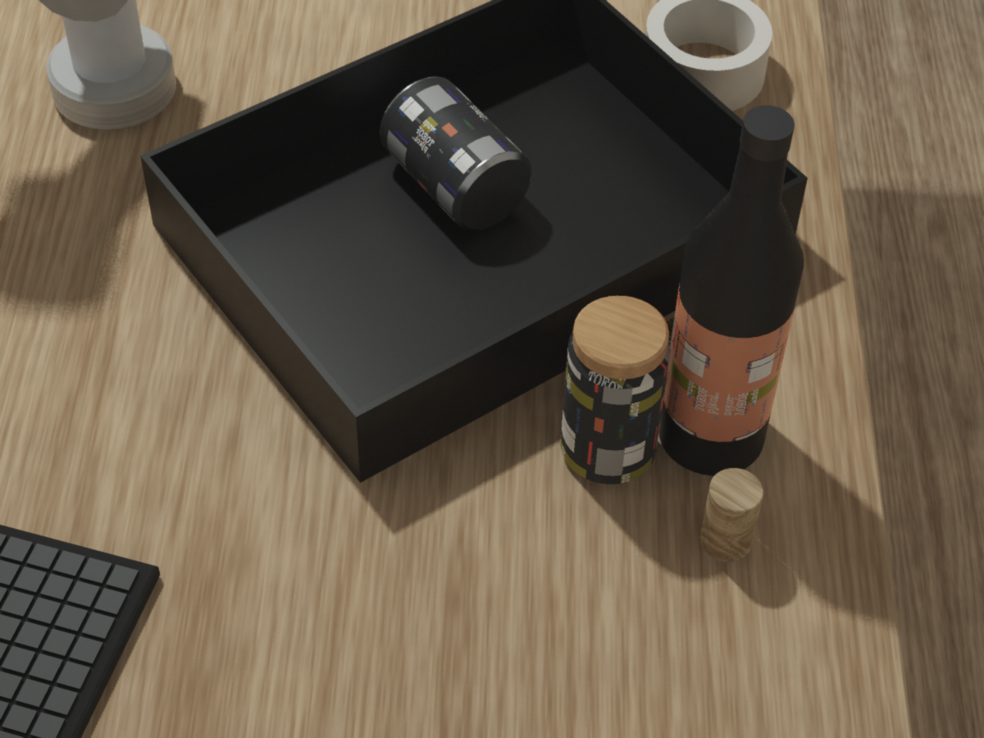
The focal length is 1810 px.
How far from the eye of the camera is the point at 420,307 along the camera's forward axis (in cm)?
136.3

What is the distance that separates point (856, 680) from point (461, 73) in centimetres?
61.8

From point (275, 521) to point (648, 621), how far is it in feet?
0.864

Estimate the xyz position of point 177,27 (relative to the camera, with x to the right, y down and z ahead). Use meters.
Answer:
(-0.271, -0.295, 1.565)

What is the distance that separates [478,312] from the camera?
136.1cm

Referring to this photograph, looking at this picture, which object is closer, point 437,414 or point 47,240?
point 437,414

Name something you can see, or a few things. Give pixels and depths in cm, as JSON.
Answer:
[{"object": "bottle", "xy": [734, 310], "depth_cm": 113.8}, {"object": "can", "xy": [455, 153], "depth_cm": 137.0}]

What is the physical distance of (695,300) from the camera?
1153 mm

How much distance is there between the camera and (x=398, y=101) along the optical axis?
55.44 inches

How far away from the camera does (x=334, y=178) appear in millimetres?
1448

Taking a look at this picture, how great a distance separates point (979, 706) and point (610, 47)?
3.092 feet

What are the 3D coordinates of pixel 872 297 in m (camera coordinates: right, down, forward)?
(0.505, -0.095, 2.410)

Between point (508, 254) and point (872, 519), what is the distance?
0.348 m

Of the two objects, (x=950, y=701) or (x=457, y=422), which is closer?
(x=457, y=422)

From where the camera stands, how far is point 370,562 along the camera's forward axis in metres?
1.222

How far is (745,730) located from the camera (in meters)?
1.148

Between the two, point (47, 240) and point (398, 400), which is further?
point (47, 240)

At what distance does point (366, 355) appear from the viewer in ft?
4.374
